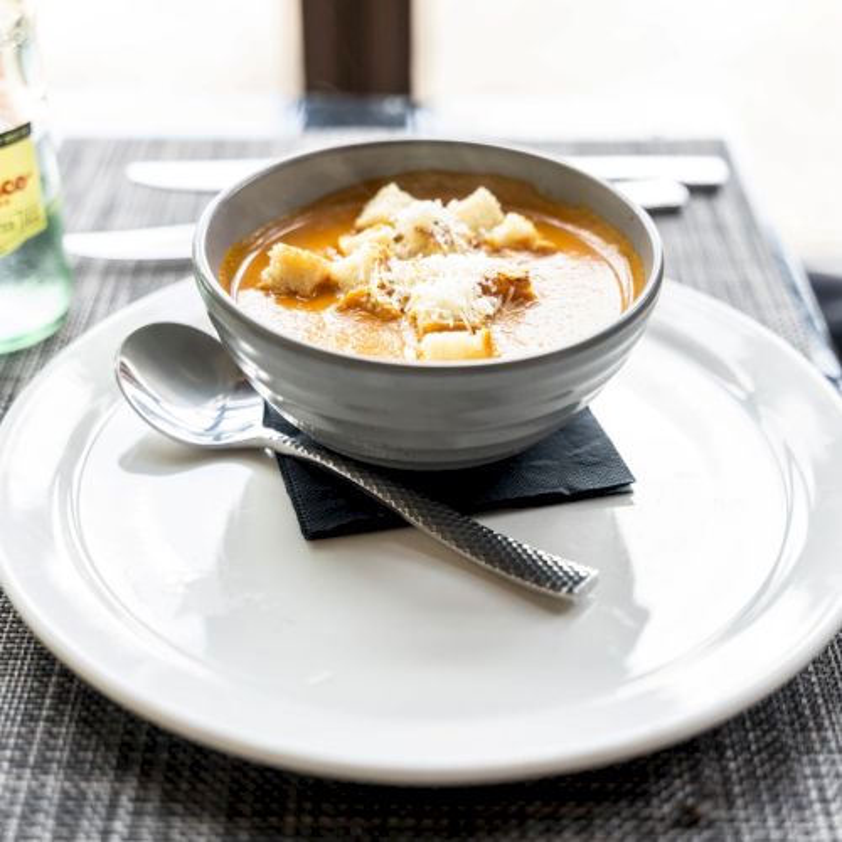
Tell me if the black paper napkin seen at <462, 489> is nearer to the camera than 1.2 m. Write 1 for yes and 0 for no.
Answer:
1
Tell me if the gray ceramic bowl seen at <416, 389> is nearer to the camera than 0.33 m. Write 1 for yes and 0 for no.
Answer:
0
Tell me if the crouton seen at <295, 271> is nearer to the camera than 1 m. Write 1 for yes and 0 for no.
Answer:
1
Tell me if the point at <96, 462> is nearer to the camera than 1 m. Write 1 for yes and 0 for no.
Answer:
1
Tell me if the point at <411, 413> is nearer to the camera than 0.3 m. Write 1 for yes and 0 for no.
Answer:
0
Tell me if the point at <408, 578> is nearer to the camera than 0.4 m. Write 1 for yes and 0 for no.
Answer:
0
